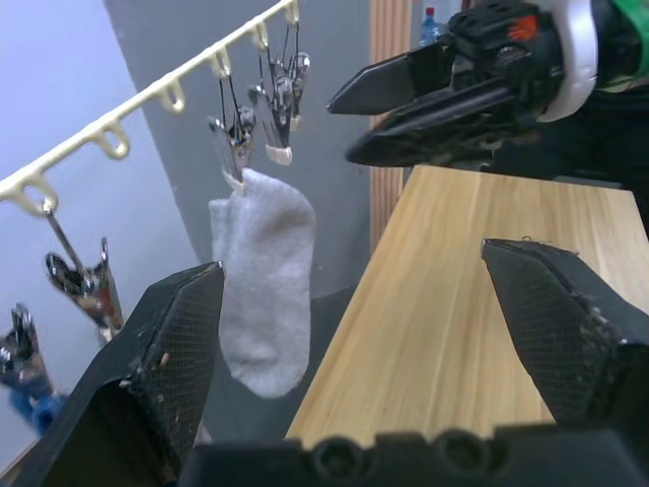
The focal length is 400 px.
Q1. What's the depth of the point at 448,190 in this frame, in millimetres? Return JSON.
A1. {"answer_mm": 573}

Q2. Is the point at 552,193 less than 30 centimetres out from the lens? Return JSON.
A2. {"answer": false}

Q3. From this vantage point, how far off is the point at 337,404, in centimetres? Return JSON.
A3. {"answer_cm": 32.0}

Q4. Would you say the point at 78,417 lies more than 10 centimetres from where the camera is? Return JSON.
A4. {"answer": false}

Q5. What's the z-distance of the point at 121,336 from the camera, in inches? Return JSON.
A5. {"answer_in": 2.7}

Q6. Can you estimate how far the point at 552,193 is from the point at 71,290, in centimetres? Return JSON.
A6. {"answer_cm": 58.4}

